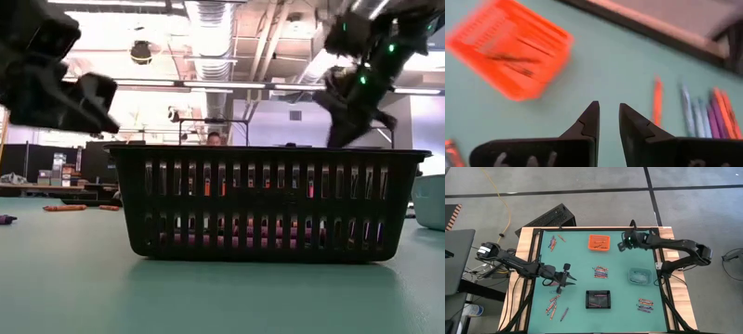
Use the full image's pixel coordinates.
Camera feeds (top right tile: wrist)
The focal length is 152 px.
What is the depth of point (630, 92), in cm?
23.7
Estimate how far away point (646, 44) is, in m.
0.262
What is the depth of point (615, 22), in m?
0.280
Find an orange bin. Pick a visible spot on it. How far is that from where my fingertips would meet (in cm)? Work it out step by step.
Where the fingertips would meet: at (610, 109), depth ≈ 10.9 cm
Orange bin: at (510, 48), depth ≈ 27.4 cm
Ahead = object depth - fingertip depth = 27.4 - 10.9 = 16.5 cm
Right of the fingertips ≈ -16.7 cm
Down from the fingertips ≈ -8.3 cm
Distance = √(ahead² + right² + down²) = √(16.5² + (-16.7)² + (-8.3)²) = 24.9 cm
